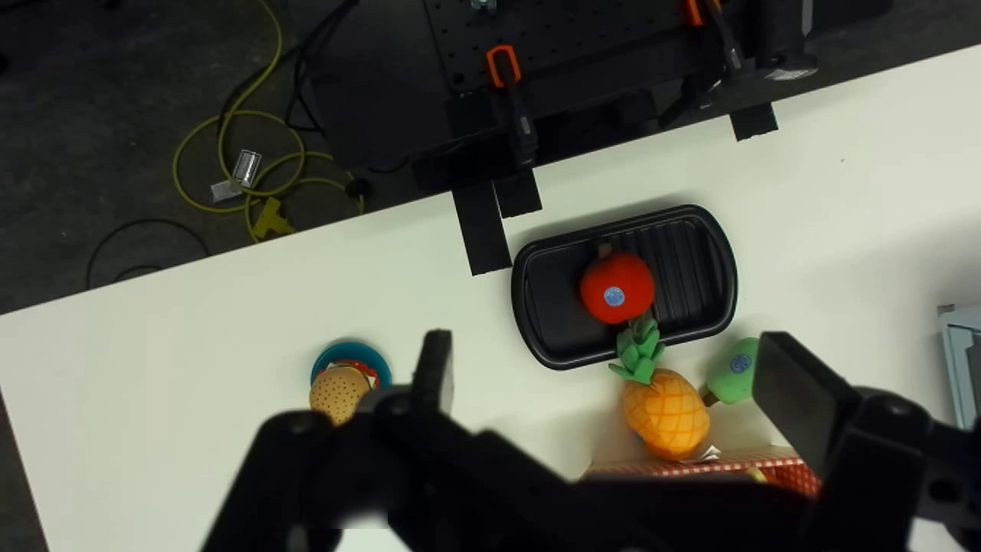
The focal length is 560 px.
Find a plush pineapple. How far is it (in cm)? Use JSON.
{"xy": [666, 415], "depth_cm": 59.8}
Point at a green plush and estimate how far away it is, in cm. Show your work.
Pixel: (733, 372)
Endpoints: (726, 404), (734, 345)
Span in pixels = sqrt((734 - 726)**2 + (404 - 345)**2) = 60 px
Actual span ~ 6.8 cm
Depth = focal length * actual span / span in pixels = 560 * 6.8 / 60 = 63.5 cm
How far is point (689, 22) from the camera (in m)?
0.560
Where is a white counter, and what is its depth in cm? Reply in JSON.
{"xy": [191, 299], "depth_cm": 68.4}
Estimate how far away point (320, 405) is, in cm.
63.9
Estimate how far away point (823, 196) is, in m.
0.658
